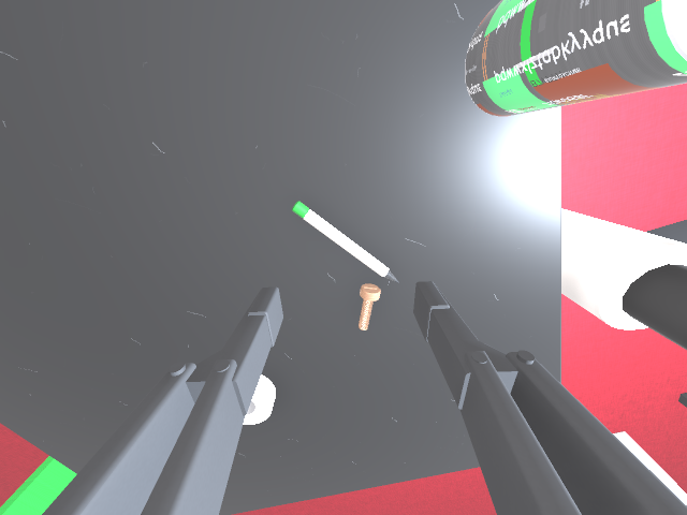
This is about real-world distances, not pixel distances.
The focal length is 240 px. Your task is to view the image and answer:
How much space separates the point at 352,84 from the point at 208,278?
0.20m

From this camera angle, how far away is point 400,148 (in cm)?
18.8

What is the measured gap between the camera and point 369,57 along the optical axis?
165mm

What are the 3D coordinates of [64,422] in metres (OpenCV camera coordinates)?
(-0.368, 0.218, 0.323)

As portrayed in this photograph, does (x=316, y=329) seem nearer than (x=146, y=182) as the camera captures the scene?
No

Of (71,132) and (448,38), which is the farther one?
(71,132)

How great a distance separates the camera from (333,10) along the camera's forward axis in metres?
0.15

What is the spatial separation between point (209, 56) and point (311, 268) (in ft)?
0.56

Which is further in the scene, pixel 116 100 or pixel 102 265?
pixel 102 265

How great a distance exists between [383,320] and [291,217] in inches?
5.51

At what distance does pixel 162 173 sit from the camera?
0.20 meters

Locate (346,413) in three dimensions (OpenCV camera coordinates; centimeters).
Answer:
(0.3, 20.3, 31.7)

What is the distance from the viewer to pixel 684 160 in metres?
0.80

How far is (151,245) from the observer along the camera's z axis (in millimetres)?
220

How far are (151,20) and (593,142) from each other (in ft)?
3.67

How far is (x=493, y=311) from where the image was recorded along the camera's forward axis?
0.25 meters

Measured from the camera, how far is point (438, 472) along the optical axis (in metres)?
0.38
